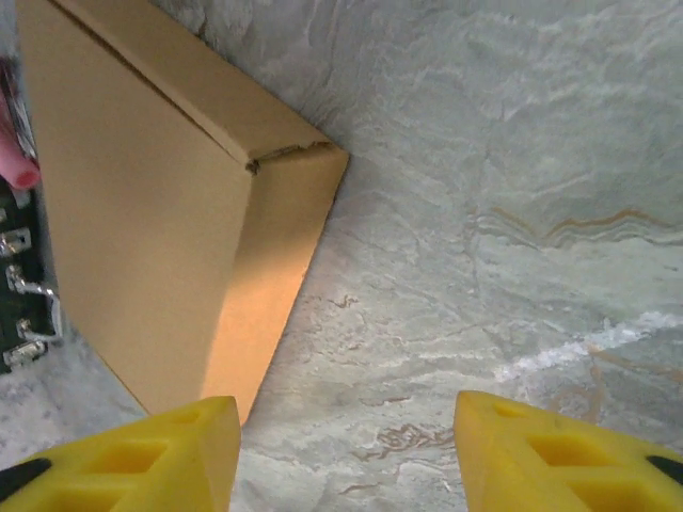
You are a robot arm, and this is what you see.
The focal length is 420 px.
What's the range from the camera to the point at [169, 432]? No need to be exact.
Roughly 3 inches.

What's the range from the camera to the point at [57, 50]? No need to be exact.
Roughly 6 inches.

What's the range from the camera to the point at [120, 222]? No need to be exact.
Roughly 7 inches.

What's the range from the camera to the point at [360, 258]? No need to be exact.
Roughly 6 inches.

